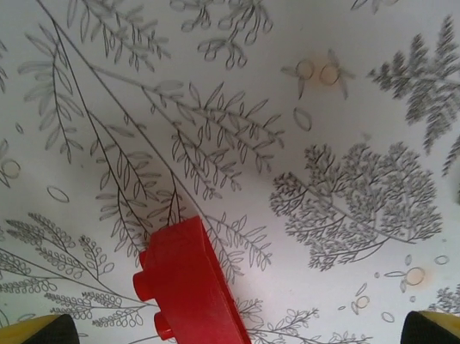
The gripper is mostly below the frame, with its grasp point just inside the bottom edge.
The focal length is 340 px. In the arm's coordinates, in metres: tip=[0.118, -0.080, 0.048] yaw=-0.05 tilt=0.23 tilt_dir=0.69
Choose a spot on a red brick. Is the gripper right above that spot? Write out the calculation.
Red brick: at (199, 317)
Where the gripper would land: (233, 309)
Error right in the image ≈ -0.011 m
Error up in the image ≈ -0.002 m
Image right, in the arm's axes = (cos(yaw), sin(yaw)) = (cos(-0.05), sin(-0.05)) = (0.999, -0.050)
Image up, in the arm's axes = (-sin(yaw), cos(yaw)) = (0.050, 0.999)
Move = error right × image right + error up × image up = -0.011 × (0.999, -0.050) + (-0.002) × (0.050, 0.999) = (-0.011, -0.001) m
Target = tip + move = (0.118, -0.080) + (-0.011, -0.001) = (0.107, -0.081) m
Length of the move = √((-0.011)² + (-0.001)²) = 0.011 m
Lined up (within 0.02 m)? 0.011 < 0.02, so yes
